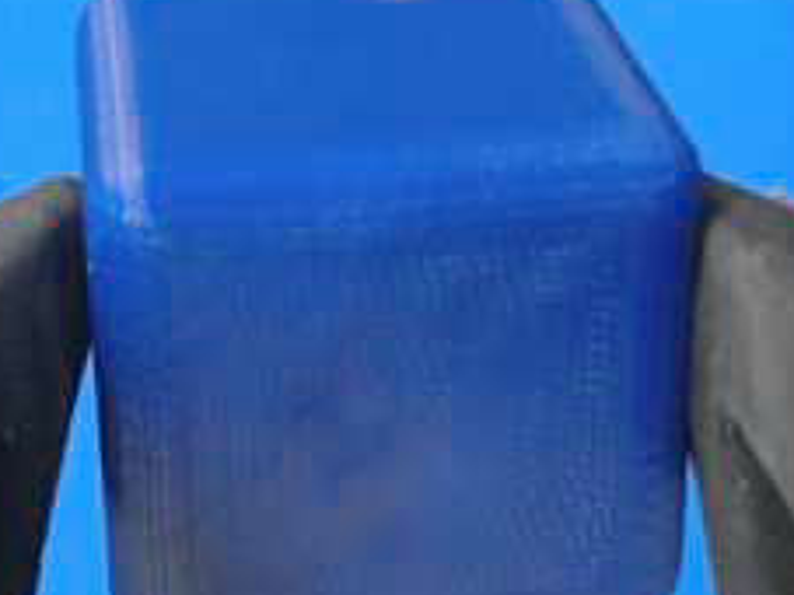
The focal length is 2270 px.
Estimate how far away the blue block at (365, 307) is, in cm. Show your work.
Physical size ≈ 3.7 cm
Opposite edges: (91, 326), (695, 285)
Size in pixels = √((695 − 91)² + (326 − 285)²) = 605 px
Depth = focal length × physical size / size in pixels = 2270 × 3.7 / 605 = 13.9 cm
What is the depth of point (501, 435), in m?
0.142
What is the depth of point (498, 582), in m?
0.146
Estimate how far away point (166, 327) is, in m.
0.136
